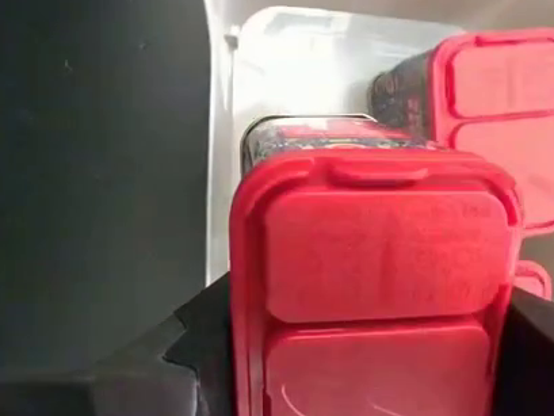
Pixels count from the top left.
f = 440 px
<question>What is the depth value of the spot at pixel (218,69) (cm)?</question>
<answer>That's 21.1 cm.</answer>
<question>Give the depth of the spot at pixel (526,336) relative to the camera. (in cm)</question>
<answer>It's about 6.8 cm away.</answer>
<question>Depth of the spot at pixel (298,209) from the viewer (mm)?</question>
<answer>The depth is 62 mm.</answer>
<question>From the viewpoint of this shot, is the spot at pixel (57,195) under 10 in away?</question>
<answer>yes</answer>
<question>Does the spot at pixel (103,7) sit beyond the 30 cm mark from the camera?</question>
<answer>no</answer>
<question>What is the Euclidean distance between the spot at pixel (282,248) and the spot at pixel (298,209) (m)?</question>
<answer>Estimated: 0.006 m.</answer>
